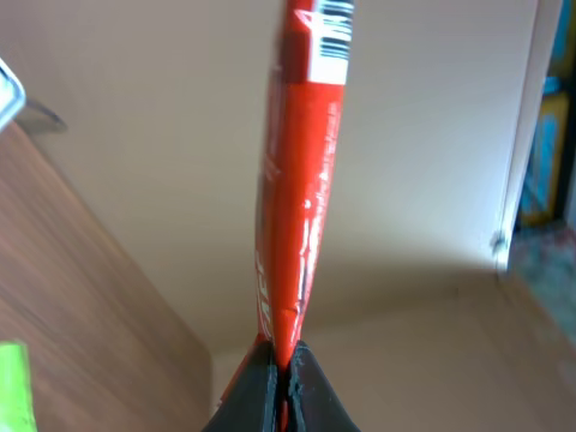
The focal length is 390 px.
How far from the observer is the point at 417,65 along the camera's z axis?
1.904 feet

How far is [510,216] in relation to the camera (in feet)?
2.73

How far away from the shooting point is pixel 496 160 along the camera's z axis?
724 mm

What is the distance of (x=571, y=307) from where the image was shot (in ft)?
7.69

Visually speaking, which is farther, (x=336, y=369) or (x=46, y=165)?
(x=336, y=369)

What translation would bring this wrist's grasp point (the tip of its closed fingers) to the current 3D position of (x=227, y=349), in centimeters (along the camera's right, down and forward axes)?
(-15.5, 31.1, 90.6)

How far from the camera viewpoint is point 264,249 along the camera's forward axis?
77 mm

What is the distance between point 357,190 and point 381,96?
7.08 inches

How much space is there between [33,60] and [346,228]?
575 mm

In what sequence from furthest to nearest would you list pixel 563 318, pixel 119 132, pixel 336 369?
pixel 563 318 > pixel 336 369 > pixel 119 132

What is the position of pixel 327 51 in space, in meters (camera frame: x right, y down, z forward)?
(0.006, -0.027, 0.062)

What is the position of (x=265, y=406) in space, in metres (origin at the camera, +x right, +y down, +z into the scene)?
(-0.004, 0.031, 0.064)

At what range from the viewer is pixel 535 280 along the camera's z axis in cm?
254.5

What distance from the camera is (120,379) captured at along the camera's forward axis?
0.61 meters

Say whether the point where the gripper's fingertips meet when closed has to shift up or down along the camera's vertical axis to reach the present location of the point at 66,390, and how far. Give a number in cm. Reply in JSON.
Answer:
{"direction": "down", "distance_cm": 19.2}

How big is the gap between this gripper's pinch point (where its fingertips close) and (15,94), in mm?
496

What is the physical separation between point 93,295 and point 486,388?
2.519 ft

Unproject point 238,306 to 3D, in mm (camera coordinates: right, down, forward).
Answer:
(-113, 206, 884)

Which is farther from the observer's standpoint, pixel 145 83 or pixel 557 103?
pixel 557 103

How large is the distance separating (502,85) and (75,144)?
2.219 feet

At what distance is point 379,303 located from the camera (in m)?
0.96

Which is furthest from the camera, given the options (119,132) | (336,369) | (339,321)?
(339,321)

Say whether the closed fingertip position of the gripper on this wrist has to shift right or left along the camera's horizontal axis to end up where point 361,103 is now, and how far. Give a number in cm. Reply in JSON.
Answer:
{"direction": "right", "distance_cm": 11.6}

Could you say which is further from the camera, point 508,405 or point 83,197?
point 508,405

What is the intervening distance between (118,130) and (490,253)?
823 mm

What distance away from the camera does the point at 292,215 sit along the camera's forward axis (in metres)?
0.07

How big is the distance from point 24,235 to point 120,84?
24.0 cm
